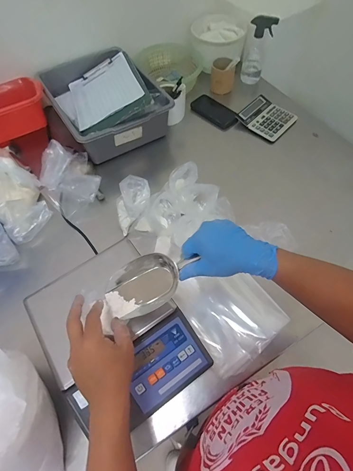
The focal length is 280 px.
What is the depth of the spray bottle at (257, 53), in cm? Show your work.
Edge pixels: (267, 15), (243, 83)
Actual size ~ 25.1 cm
Size in pixels = sqrt((267 - 243)**2 + (83 - 15)**2) = 72 px
Distance from the camera = focal length * actual size / size in pixels = 280 * 25.1 / 72 = 97.6 cm
